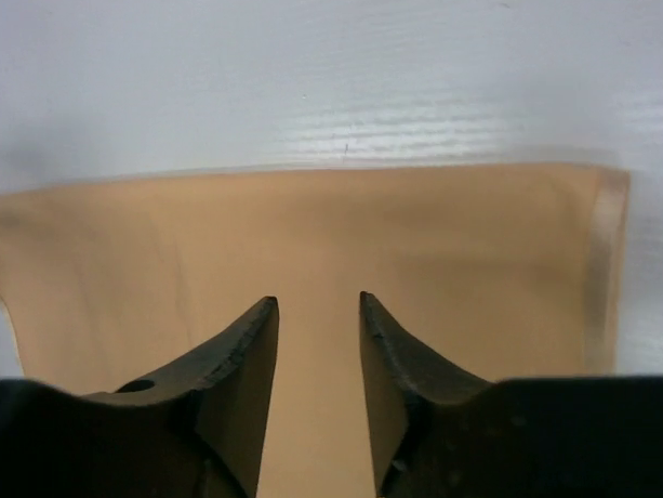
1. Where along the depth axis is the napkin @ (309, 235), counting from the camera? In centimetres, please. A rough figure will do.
Its depth is about 23 centimetres.
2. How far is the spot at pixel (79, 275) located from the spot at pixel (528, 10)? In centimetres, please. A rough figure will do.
That's roughly 35 centimetres.
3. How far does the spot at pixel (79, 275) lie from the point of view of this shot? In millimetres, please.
The spot at pixel (79, 275) sits about 347 millimetres away.
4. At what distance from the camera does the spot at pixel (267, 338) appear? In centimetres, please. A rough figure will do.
About 10 centimetres from the camera.
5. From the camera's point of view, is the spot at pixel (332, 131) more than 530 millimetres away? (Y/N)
N
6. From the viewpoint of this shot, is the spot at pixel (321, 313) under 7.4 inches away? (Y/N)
N
